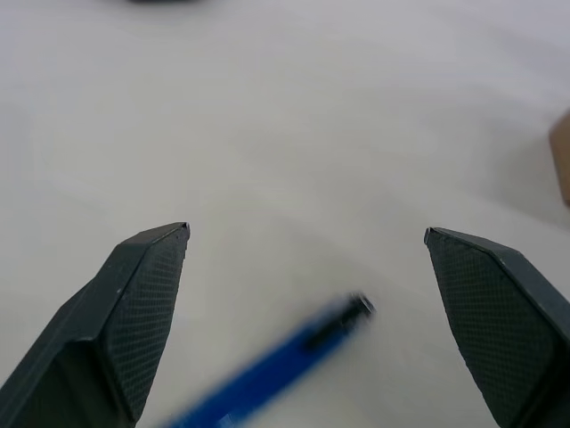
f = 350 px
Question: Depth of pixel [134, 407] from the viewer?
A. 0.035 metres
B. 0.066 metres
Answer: B

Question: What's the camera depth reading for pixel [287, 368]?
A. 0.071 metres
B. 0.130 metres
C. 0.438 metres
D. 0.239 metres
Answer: B

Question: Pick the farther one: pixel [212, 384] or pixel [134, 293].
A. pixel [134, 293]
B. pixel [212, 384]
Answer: B

